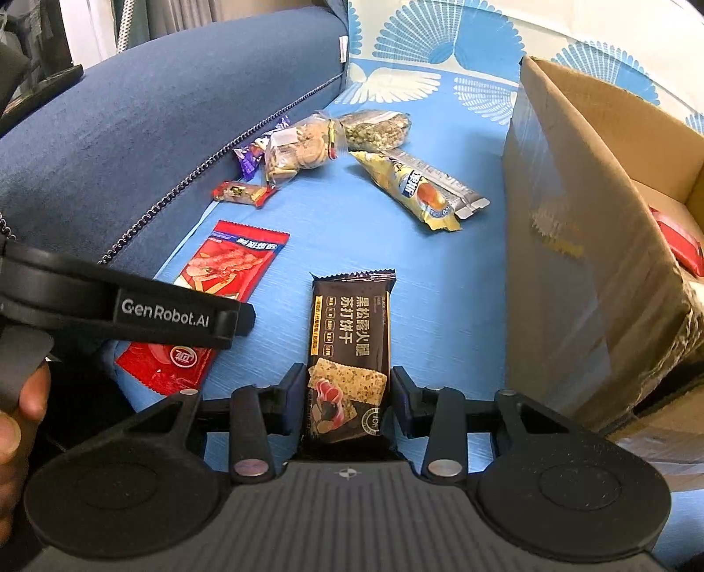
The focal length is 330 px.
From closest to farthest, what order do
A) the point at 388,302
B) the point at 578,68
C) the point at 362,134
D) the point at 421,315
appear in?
1. the point at 388,302
2. the point at 421,315
3. the point at 362,134
4. the point at 578,68

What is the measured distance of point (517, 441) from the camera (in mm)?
61

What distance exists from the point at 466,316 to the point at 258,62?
333 mm

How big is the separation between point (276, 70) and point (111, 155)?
23.9 cm

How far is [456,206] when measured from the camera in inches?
10.04

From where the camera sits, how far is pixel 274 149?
0.910 ft

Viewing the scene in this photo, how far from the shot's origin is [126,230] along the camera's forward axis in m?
0.20

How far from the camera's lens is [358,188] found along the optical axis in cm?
29.0

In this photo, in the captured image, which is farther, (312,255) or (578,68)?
(578,68)

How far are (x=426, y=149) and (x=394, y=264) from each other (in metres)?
0.19

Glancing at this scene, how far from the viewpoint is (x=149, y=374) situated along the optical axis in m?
0.17

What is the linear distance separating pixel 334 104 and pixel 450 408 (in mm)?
506

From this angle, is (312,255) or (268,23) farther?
(268,23)

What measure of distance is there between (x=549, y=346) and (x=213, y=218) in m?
0.28

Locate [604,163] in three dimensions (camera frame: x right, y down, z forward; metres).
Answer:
(0.086, -0.044, 0.079)

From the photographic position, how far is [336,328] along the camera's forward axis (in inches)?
6.02

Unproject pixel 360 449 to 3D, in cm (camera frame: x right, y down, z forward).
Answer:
(0.4, 5.9, 11.6)

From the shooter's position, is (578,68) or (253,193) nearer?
(253,193)

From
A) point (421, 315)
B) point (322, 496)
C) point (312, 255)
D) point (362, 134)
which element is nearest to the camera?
point (322, 496)

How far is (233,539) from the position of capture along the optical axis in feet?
0.12

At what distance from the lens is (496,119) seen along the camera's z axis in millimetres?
406

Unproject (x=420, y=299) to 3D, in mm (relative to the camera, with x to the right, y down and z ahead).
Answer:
(46, 3, 208)

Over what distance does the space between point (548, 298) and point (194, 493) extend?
0.14 metres
